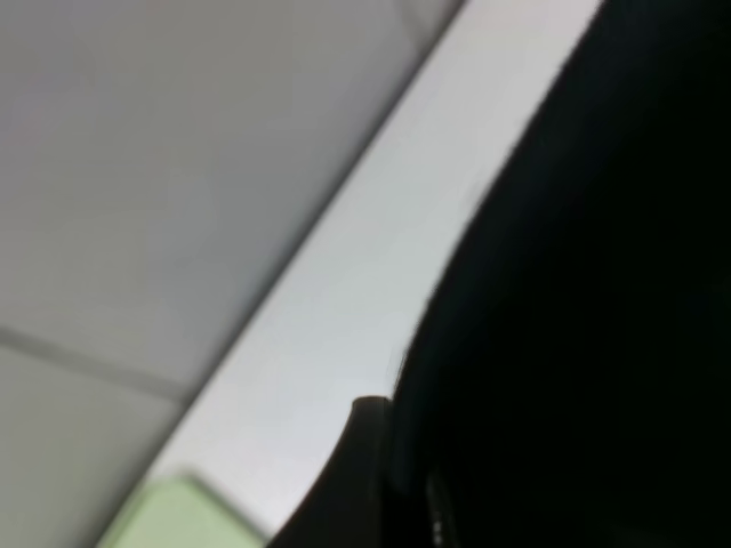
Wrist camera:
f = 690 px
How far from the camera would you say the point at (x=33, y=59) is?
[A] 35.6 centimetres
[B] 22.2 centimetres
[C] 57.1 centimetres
[A] 35.6 centimetres
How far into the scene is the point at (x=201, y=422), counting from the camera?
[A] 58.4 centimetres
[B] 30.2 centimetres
[A] 58.4 centimetres
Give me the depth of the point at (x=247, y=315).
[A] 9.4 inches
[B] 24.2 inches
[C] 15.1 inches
[B] 24.2 inches
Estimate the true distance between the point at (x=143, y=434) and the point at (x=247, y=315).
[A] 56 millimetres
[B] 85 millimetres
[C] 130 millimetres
[C] 130 millimetres
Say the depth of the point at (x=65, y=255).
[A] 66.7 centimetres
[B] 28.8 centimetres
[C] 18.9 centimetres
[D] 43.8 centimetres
[D] 43.8 centimetres
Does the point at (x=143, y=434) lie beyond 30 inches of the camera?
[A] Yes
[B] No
[B] No
